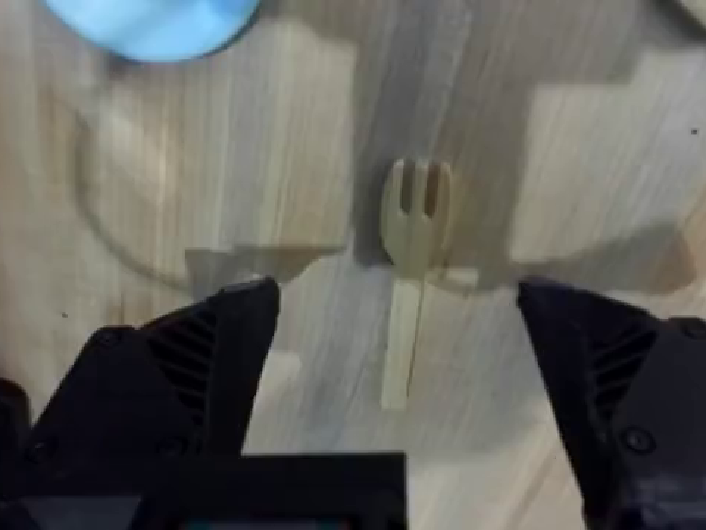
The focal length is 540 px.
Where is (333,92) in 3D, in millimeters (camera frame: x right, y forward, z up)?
(-6, 177, 57)

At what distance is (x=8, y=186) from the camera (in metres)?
0.216

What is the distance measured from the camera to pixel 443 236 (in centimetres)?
19.5

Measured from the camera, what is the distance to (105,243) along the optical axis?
221mm

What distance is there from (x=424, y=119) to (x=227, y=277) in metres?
0.101

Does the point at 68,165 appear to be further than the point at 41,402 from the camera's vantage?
No

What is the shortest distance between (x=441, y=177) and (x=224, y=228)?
8.5 centimetres

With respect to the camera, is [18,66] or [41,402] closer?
[18,66]

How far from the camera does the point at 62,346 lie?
25.3 centimetres

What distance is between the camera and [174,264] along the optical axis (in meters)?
0.221

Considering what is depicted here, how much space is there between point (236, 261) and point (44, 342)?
0.106 meters

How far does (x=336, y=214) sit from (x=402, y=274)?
0.034 metres

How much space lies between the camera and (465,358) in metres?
0.221

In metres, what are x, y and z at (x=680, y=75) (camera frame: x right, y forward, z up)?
(0.100, 0.156, 0.058)

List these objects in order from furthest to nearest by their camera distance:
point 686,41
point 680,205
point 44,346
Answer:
point 44,346 → point 680,205 → point 686,41

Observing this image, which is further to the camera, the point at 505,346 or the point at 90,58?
the point at 505,346

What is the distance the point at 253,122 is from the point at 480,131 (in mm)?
77

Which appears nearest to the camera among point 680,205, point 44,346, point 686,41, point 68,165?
point 686,41

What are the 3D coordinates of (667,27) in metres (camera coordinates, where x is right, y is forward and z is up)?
(0.092, 0.150, 0.070)

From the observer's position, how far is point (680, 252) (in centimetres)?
18.3

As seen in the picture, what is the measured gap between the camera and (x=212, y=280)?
0.728 ft

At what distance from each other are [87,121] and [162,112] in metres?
0.029

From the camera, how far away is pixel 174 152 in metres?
0.197
